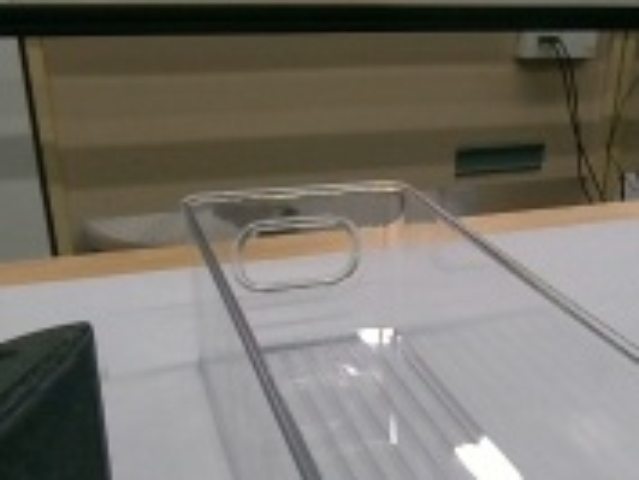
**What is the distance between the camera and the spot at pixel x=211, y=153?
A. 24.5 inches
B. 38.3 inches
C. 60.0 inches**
C

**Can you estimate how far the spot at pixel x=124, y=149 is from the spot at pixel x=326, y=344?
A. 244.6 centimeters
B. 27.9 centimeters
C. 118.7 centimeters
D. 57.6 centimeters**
C

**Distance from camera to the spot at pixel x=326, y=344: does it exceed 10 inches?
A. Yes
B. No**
A

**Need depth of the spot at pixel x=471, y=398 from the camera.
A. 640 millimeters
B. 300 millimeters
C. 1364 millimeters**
B

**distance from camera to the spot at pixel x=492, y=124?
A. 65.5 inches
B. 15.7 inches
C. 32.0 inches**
A

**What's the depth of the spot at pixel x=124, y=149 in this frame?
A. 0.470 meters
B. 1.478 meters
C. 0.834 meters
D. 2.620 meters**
B

